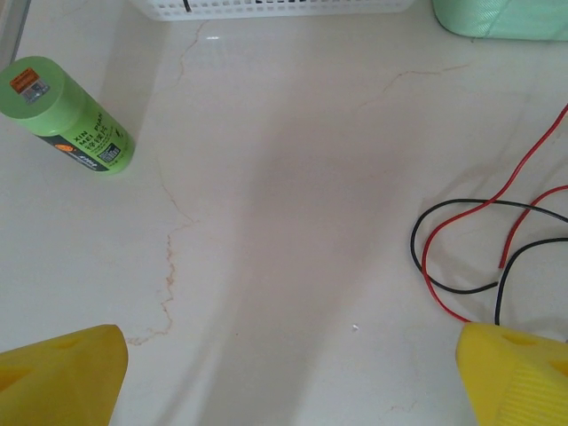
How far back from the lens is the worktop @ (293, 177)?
324 mm.
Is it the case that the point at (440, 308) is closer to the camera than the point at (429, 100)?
Yes.
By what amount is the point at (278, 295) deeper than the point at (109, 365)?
213 mm.
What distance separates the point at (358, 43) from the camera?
355 mm.
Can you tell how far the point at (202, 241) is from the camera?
314 mm.
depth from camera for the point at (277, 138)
334 mm.
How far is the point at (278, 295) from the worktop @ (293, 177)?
107 mm.
